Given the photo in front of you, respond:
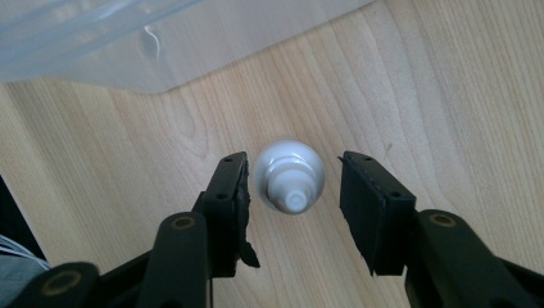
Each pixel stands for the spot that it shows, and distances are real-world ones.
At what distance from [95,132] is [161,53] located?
2.38 inches

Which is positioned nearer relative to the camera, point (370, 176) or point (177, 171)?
point (370, 176)

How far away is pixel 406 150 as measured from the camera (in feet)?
0.535

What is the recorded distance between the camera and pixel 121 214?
0.552ft

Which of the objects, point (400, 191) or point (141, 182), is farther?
point (141, 182)

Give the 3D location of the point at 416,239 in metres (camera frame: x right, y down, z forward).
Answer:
(0.035, 0.021, 0.068)

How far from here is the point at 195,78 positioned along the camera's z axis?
0.158 meters

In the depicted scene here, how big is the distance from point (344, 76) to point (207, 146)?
8.8 centimetres

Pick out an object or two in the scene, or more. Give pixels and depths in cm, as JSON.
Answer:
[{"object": "round cap", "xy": [289, 176], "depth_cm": 9.1}]

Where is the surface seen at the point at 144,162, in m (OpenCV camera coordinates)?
(-0.075, 0.005, 0.164)

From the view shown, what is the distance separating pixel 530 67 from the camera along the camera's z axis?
0.514 feet

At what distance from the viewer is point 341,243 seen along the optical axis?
170 mm

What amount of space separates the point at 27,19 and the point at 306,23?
155mm

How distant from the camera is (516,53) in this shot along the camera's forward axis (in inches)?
6.13

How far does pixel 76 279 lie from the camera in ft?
0.174

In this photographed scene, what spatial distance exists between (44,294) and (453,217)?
88 millimetres

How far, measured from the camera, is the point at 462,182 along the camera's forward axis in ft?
0.543
